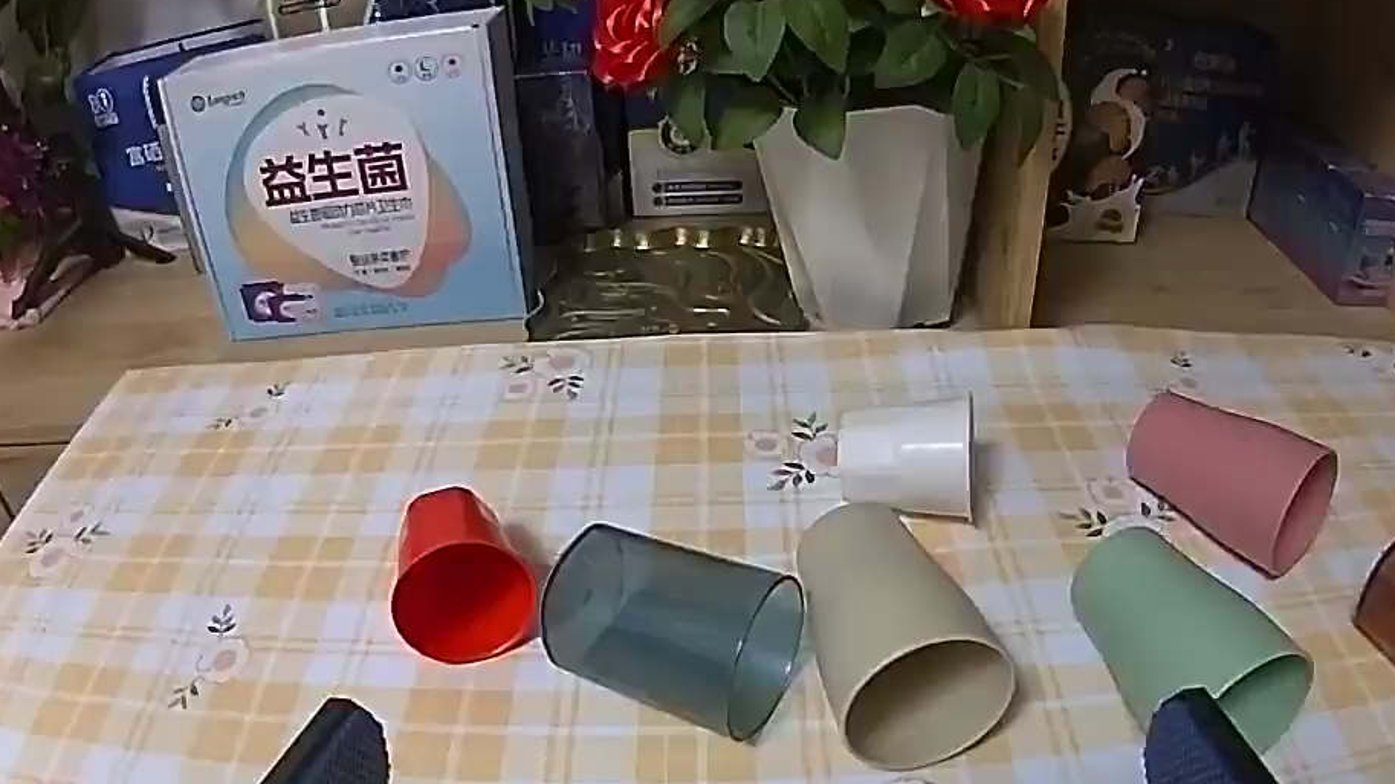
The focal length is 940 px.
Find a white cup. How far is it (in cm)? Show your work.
Pixel: (906, 459)
Edges: (838, 457), (972, 457)
Size in pixels = 972 - 838 = 134 px
Actual size ≈ 6.7 cm
Depth = focal length · actual size / size in pixels = 940 · 6.7 / 134 = 47.0 cm
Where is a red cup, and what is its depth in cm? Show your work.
Pixel: (465, 598)
Edges: (463, 488), (463, 664)
Size in pixels = 664 - 488 = 176 px
Actual size ≈ 8.2 cm
Depth = focal length · actual size / size in pixels = 940 · 8.2 / 176 = 43.8 cm
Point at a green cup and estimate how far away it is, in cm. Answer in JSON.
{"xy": [1161, 618], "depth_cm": 34.9}
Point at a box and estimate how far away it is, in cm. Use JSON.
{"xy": [347, 184], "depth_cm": 63.9}
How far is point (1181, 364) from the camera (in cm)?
60.7
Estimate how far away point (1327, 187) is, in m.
0.729
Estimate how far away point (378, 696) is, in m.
0.387
